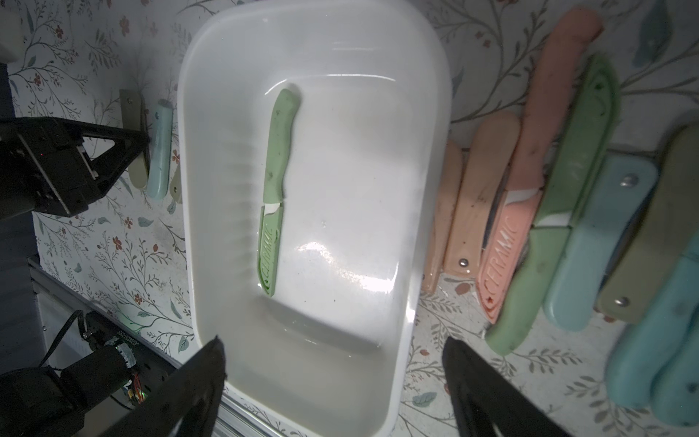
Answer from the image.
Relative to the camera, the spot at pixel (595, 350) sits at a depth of 15 centimetres.
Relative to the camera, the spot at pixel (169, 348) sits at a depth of 33 centimetres.
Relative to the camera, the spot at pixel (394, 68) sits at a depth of 16 centimetres.
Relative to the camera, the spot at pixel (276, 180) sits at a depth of 21 centimetres.
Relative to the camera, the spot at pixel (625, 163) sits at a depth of 13 centimetres.
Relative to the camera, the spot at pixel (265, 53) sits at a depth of 18 centimetres.
